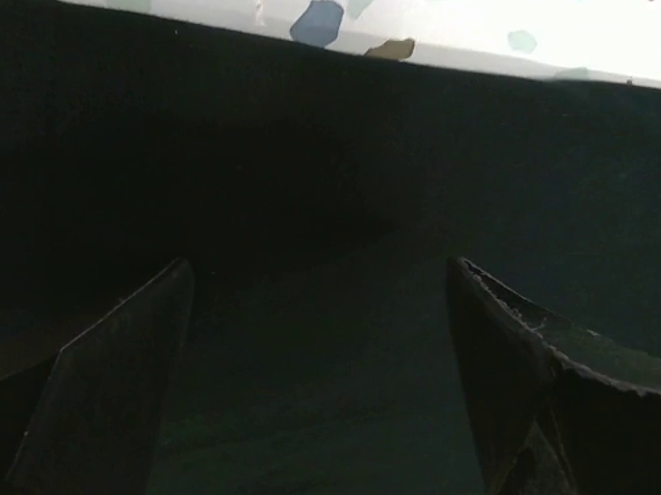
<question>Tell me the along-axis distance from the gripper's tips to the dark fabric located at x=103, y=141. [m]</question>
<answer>0.013 m</answer>
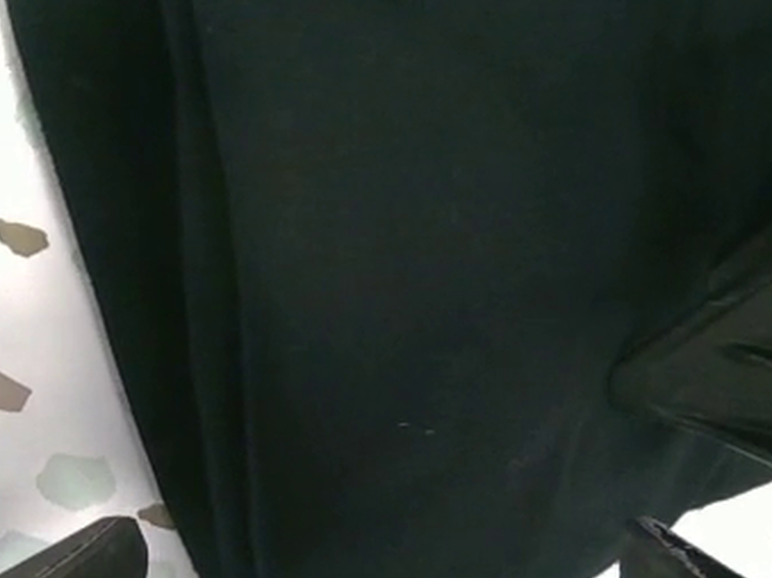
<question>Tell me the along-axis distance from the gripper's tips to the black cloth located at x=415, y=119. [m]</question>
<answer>0.075 m</answer>
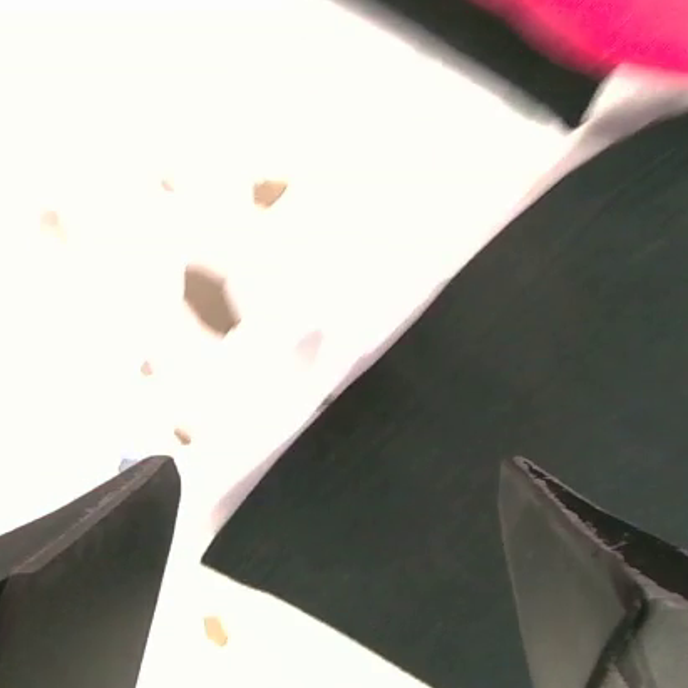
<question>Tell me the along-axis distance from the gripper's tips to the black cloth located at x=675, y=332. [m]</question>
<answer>0.061 m</answer>
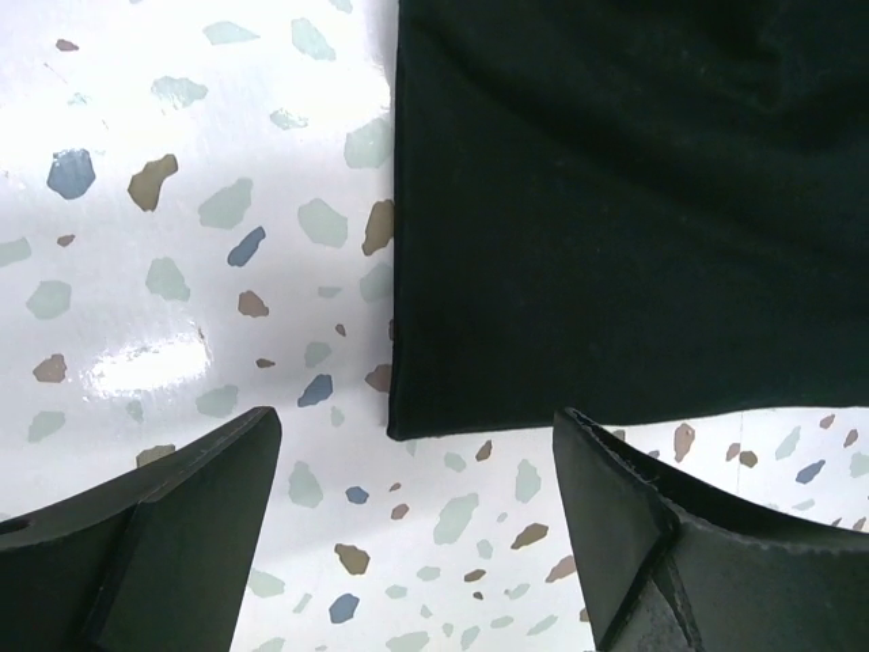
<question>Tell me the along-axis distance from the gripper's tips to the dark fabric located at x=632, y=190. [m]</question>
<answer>0.091 m</answer>
